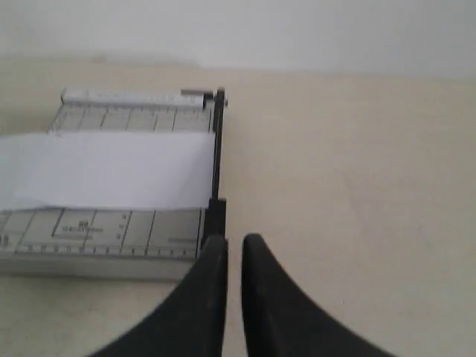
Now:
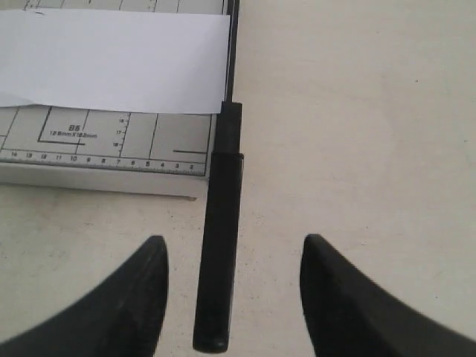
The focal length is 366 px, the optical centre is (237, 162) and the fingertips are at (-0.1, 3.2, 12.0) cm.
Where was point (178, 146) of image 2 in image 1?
[173, 235]
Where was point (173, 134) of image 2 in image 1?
[168, 226]
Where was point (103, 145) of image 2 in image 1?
[108, 237]
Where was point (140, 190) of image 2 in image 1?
[138, 275]
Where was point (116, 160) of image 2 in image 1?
[118, 249]
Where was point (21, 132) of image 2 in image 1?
[37, 229]
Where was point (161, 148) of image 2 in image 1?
[157, 238]
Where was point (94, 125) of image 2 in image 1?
[101, 221]
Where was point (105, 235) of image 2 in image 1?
[106, 319]
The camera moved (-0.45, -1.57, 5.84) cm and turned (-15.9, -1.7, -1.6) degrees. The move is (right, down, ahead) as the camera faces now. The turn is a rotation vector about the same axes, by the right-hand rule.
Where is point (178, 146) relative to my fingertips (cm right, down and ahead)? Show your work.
Match in image 1: (173, 235)
Lens distortion: small
Corrected for the turn = (173, 235) rotated by (15.9, 1.7, 1.6) degrees = (185, 131)
Parallax in y = 131 - 146 = -15 px
Pixels from centre = 131 - 162 = -31 px
Depth = (focal length × move down - pixels from centre × move ahead) / parallax = (366 × (-1.57) - (-31) × 5.84) / (-15) = (-574.62 - (-181.04)) / (-15) = -393.58 / (-15) = 26.2 cm
Right of the camera = (x - centre x) × depth / focal length = (178 - 237) × 26.2 / 366 = -4.2 cm
Down from the camera = (y - centre y) × depth / focal length = (146 - 162) × 26.2 / 366 = -1.1 cm
Offset = (right, down, depth) - fingertips = (-4.2, -1.1, 26.2) - (-0.1, 3.2, 12.0) = (-4.1, -4.3, 14.2) cm
Would closing now pinch that exact spot? no
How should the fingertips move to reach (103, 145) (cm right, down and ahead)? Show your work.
Match in image 1: (108, 237)
Lens distortion: small
Corrected for the turn = (108, 237) rotated by (15.9, 1.7, 1.6) degrees = (122, 131)
Parallax in x = 122 - 103 = 19 px
Pixels from centre = 122 - 237 = -115 px
Depth = (focal length × move right - pixels from centre × move ahead) / parallax = (366 × (-0.45) - (-115) × 5.84) / 19 = (-164.7 - (-671.6)) / 19 = 506.9 / 19 = 26.7 cm
Right of the camera = (x - centre x) × depth / focal length = (103 - 237) × 26.7 / 366 = -9.8 cm
Down from the camera = (y - centre y) × depth / focal length = (145 - 162) × 26.7 / 366 = -1.2 cm
Offset = (right, down, depth) - fingertips = (-9.8, -1.2, 26.7) - (-0.1, 3.2, 12.0) = (-9.7, -4.4, 14.7) cm
Would closing now pinch that exact spot? no
